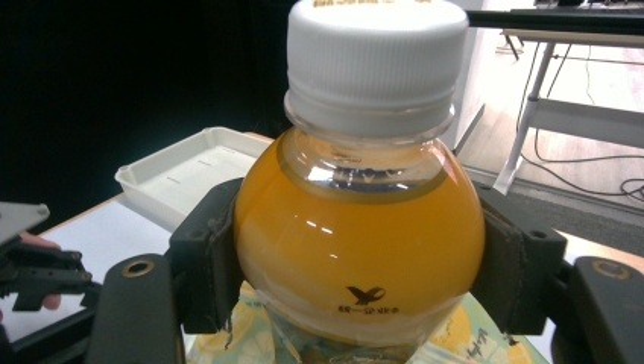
Is it pixel (571, 94) or the white screw cap that's closer to the camera? Not visible? Then just say 'missing'.
the white screw cap
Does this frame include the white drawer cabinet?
no
Is the separation between pixel (612, 320) and the camera under 0.02 metres?
no
